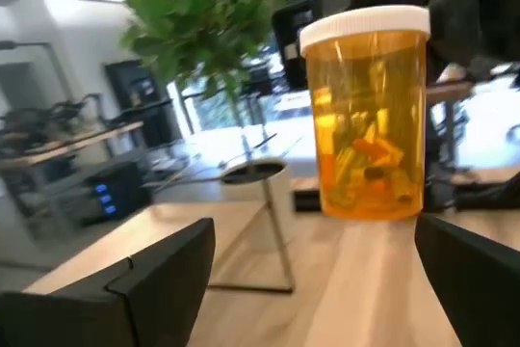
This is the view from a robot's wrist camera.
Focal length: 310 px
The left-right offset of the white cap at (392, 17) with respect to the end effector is 1 inch right.
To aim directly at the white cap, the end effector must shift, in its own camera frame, up.
